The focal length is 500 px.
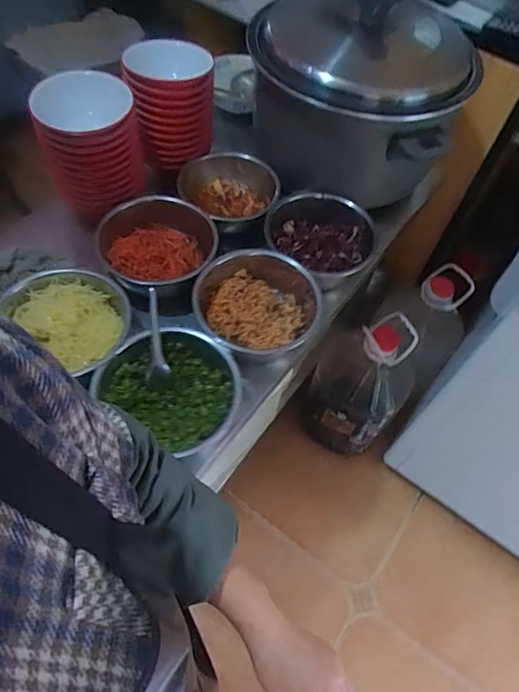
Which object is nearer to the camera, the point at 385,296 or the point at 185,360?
the point at 185,360

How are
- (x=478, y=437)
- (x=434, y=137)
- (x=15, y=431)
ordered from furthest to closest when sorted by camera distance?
(x=478, y=437)
(x=434, y=137)
(x=15, y=431)

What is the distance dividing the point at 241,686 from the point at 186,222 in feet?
3.73

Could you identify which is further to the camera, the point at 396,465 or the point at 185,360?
the point at 396,465

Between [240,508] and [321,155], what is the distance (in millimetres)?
987

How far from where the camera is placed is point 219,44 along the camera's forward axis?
1915 mm

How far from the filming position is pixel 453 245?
1.59 metres

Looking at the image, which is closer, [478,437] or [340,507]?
[478,437]

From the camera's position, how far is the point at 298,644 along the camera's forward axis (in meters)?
0.46

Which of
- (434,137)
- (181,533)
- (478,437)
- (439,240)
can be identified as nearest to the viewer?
(181,533)

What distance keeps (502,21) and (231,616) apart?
151.0 centimetres

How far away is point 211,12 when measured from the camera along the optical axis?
188.7cm

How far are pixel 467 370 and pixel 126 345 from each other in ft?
2.56

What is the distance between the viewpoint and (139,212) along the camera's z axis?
92.4cm

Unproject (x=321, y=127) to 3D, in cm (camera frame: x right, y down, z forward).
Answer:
(12.9, -45.5, 104.2)

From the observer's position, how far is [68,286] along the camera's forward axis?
2.693 ft

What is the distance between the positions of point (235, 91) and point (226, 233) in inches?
19.25

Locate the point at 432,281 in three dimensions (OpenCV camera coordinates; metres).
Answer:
(0.496, -0.185, 1.431)

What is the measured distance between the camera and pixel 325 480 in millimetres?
1548

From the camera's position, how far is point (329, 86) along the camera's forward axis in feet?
2.95

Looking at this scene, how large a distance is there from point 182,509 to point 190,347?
1.202 feet

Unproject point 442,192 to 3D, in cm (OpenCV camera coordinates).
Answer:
(52.7, -44.2, 144.0)

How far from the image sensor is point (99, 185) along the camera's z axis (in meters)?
0.96
